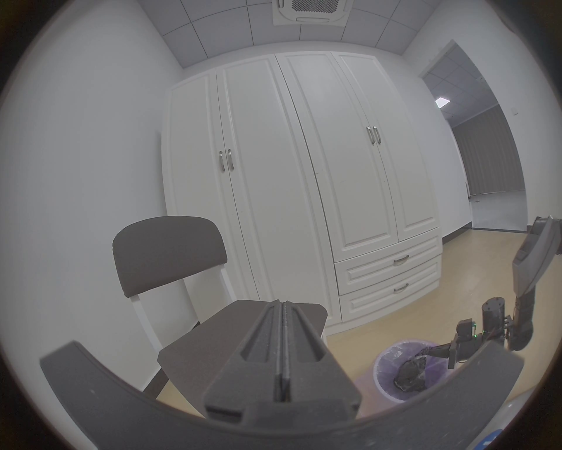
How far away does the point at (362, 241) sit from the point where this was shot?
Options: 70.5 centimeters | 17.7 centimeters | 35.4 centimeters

70.5 centimeters

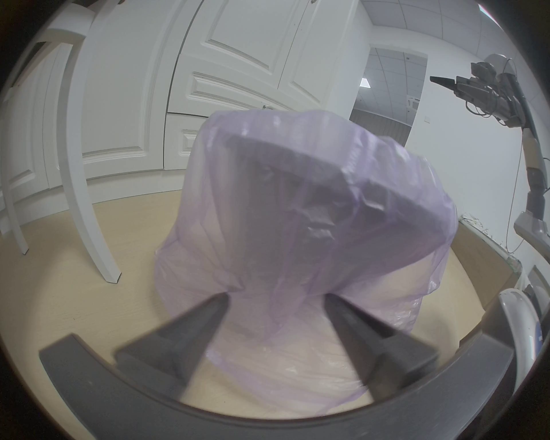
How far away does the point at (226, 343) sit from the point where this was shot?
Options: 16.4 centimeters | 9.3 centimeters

16.4 centimeters

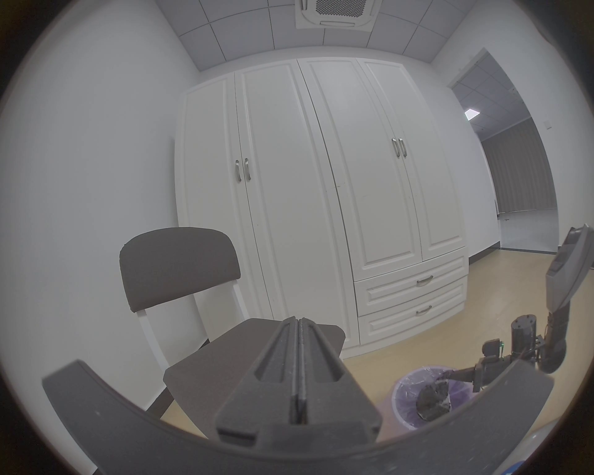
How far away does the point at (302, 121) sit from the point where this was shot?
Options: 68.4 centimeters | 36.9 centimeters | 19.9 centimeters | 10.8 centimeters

68.4 centimeters

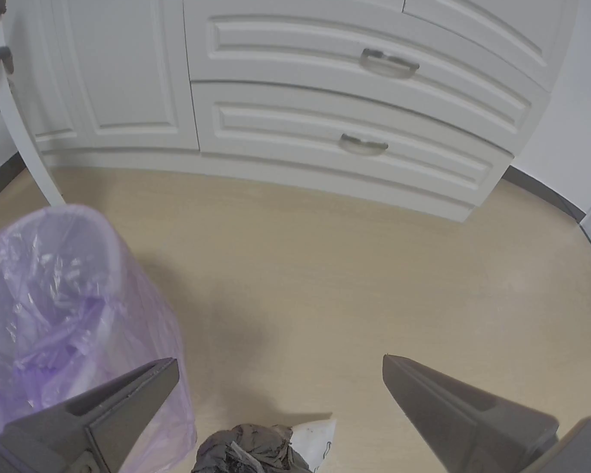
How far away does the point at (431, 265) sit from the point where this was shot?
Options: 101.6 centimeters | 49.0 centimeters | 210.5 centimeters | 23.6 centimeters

49.0 centimeters

